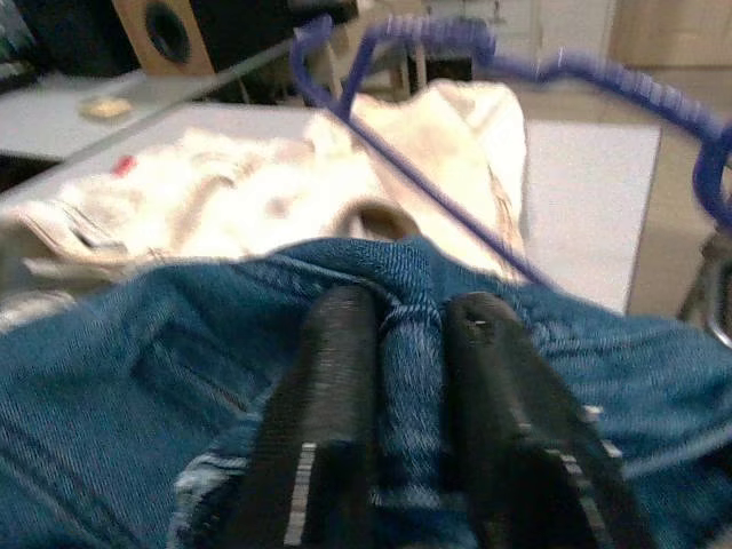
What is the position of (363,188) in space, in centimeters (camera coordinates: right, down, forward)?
(-0.4, -5.3, 27.3)

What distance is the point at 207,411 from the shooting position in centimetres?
10.9

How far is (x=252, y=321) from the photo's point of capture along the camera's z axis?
10.7cm

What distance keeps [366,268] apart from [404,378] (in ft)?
0.087

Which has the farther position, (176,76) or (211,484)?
(176,76)

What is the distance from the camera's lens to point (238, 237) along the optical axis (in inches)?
10.58

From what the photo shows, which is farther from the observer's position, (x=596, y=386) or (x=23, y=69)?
(x=23, y=69)

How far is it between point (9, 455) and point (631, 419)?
0.130 meters

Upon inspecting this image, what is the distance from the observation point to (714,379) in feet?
0.320

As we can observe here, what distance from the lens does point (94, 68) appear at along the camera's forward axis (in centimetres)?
89.4

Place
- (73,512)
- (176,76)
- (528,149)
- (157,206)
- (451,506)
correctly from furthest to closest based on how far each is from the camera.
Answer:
(176,76)
(528,149)
(157,206)
(73,512)
(451,506)

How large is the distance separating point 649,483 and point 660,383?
21 mm

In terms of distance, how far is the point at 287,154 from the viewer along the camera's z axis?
0.349 meters

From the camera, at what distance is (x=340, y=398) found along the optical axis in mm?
62

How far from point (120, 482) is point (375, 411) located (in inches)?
2.66

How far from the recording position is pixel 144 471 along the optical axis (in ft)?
0.336

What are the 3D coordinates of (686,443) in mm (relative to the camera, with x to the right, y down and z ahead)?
(63, 33, 91)

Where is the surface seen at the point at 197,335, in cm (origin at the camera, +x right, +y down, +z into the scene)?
(-4.2, 1.4, 11.1)

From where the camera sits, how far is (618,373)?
0.101 meters

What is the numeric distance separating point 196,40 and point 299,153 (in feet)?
1.907

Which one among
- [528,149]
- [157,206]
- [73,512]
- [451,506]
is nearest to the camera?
[451,506]

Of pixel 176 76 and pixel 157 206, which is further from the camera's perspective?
pixel 176 76

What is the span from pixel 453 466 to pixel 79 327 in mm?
91
